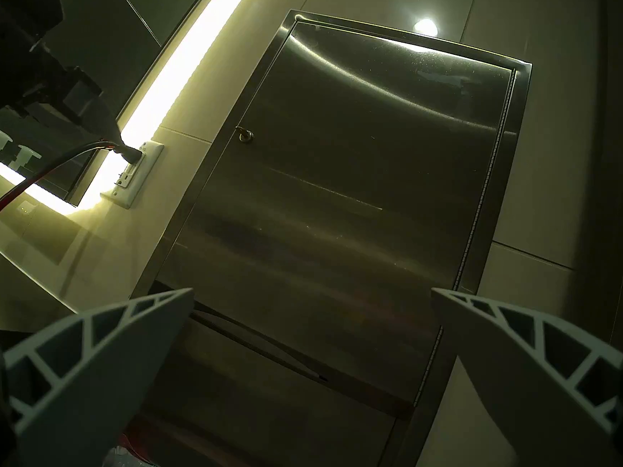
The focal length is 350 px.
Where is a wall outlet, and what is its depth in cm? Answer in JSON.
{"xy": [123, 193], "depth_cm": 55.5}
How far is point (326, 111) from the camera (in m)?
0.545
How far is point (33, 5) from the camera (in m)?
0.255
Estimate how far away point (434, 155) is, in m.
0.493
